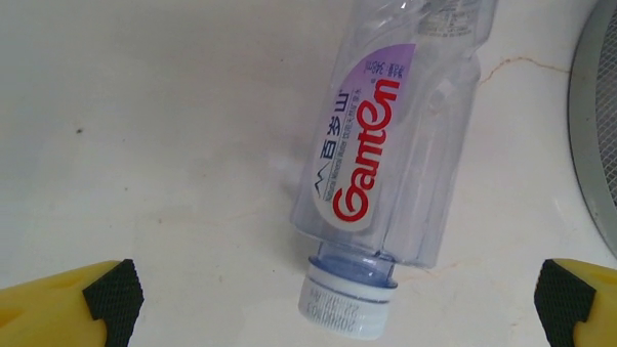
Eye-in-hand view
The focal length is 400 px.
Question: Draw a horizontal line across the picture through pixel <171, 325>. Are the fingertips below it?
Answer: no

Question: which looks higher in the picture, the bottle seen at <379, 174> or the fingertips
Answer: the bottle seen at <379, 174>

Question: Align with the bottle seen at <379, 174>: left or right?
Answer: right

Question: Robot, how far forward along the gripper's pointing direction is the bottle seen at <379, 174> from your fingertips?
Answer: about 3.9 centimeters

